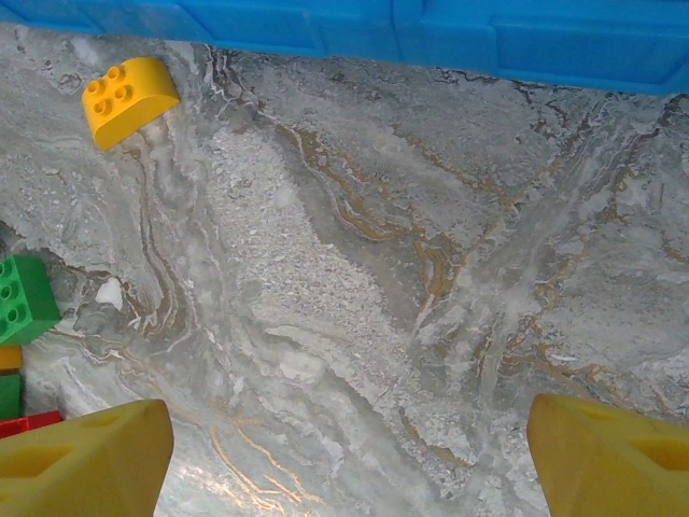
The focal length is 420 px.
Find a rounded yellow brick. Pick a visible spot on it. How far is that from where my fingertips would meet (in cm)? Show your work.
Where the fingertips would meet: at (350, 418), depth ≈ 9.3 cm
Rounded yellow brick: at (129, 99), depth ≈ 25.3 cm
Ahead = object depth - fingertip depth = 25.3 - 9.3 = 16.0 cm
Right of the fingertips ≈ -13.2 cm
Down from the fingertips ≈ -13.2 cm
Straight-line distance = √(ahead² + right² + down²) = √(16.0² + (-13.2)² + (-13.2)²) = 24.6 cm
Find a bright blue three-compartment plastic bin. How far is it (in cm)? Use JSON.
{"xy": [452, 38], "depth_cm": 17.2}
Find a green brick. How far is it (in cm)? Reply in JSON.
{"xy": [22, 299], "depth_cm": 25.3}
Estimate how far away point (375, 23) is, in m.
0.177
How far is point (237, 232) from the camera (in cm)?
24.1
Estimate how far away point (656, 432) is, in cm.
7.1
